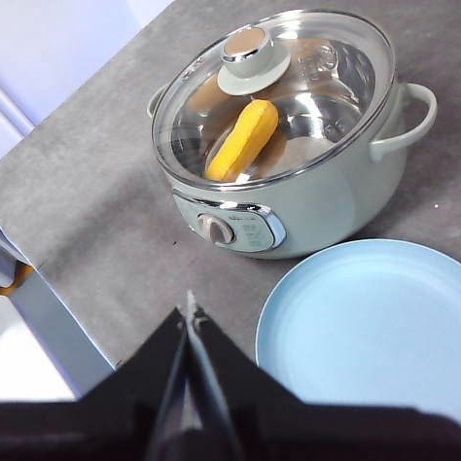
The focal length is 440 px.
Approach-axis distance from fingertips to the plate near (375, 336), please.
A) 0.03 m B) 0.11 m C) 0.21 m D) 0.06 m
C) 0.21 m
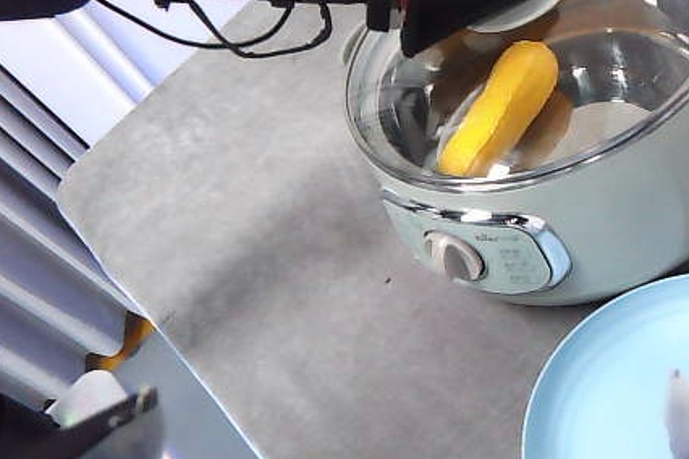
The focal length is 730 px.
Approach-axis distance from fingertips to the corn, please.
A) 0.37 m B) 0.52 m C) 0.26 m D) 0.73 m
A) 0.37 m
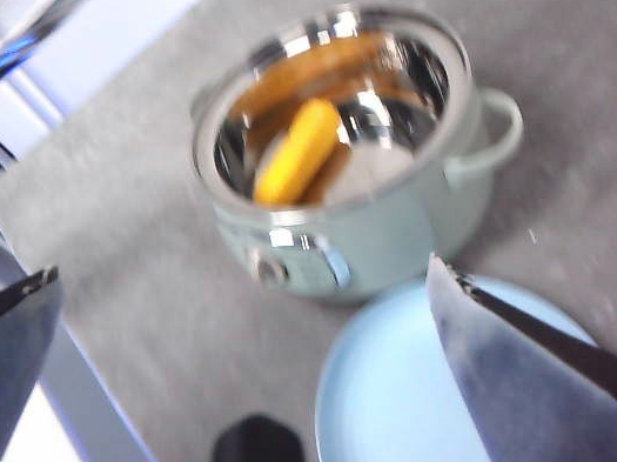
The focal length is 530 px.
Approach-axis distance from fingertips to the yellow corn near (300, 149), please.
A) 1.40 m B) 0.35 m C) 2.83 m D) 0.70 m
B) 0.35 m
